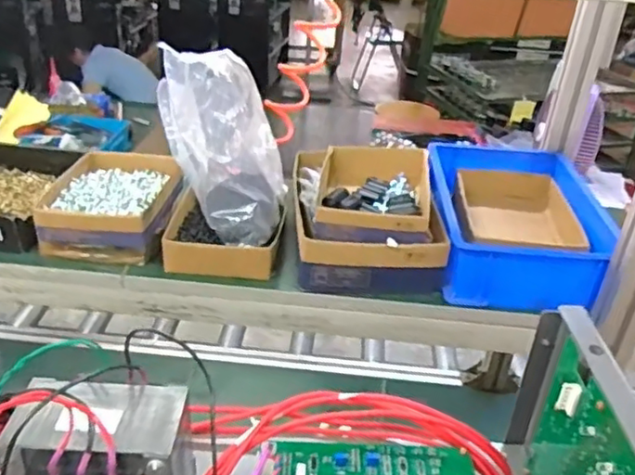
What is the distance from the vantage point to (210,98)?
781 millimetres

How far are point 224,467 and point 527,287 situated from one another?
0.410 meters

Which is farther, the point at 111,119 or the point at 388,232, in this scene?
the point at 111,119

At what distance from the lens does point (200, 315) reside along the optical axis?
767 mm

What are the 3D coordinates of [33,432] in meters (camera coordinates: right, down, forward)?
(-0.187, 0.129, 0.406)

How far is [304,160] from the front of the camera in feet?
2.951

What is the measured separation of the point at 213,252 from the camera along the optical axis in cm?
74.3

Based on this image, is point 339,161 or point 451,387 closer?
point 339,161

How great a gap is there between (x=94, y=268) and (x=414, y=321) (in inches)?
15.66

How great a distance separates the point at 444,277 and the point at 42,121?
1.817 meters

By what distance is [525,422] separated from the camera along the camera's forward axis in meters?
0.529

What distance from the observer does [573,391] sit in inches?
16.58

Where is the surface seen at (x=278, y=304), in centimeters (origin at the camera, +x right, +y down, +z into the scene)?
(-4.7, 8.0, 73.1)

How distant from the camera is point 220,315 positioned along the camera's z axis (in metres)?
0.755

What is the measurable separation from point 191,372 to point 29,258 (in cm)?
52.4

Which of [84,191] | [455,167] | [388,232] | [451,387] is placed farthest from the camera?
[451,387]

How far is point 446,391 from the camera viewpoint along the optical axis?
1.198 metres

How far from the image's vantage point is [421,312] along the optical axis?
0.745 meters

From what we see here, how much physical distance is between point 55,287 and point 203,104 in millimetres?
294

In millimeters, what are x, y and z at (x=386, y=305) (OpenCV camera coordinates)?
(84, 83, 746)

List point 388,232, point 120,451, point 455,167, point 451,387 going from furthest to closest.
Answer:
point 451,387
point 455,167
point 388,232
point 120,451

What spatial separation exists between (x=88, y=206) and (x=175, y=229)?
0.109m

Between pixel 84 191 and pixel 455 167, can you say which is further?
pixel 455 167
